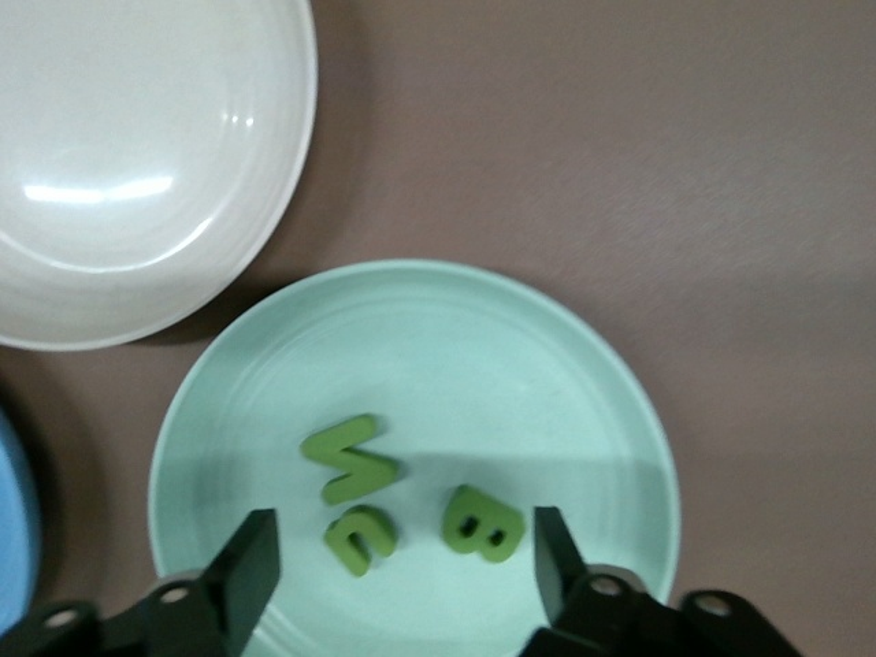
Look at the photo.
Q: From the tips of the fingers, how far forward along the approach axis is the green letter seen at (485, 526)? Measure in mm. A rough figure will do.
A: ~39 millimetres
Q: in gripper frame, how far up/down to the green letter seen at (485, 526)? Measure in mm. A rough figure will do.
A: down by 21 millimetres
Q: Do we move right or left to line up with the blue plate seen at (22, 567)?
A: left
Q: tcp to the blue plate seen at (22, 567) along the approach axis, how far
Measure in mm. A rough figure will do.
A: ~43 millimetres
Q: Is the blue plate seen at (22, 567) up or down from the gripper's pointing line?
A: down
